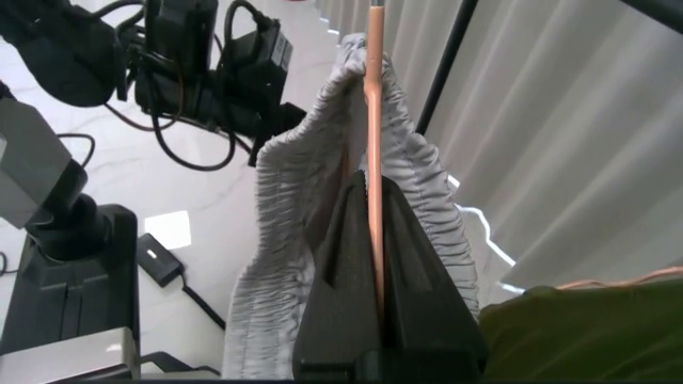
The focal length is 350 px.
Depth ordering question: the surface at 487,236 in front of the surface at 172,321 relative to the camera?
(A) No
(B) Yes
A
